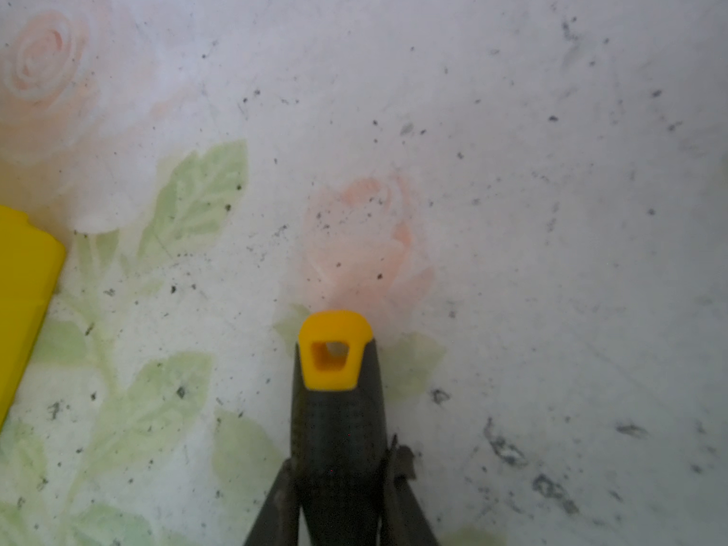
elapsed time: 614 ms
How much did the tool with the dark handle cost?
Can't tell from the photo.
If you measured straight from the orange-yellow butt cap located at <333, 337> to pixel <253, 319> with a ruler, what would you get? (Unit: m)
Roughly 0.04 m.
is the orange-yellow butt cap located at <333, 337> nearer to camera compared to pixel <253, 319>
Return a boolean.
True
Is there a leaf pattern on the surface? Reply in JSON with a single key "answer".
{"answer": "yes"}
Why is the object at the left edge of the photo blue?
It's yellow, not blue.
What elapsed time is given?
The elapsed time given is 614 ms.
